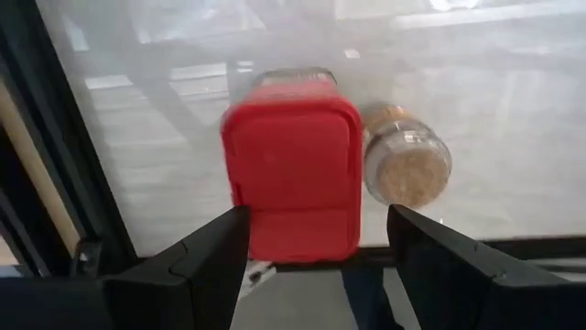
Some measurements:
> How big is the depth gap between the small brown jar at x=405, y=163 and the spot at pixel x=245, y=160, in centimetres?
2.8 cm
> How far would I have to move to get from the red box at x=293, y=174 to the spot at pixel x=246, y=181 in a straight line, in centimetres?
1.6 cm
> If you measured from the camera, would the spot at pixel x=55, y=165 or the red box at x=293, y=174 be closer?
the red box at x=293, y=174
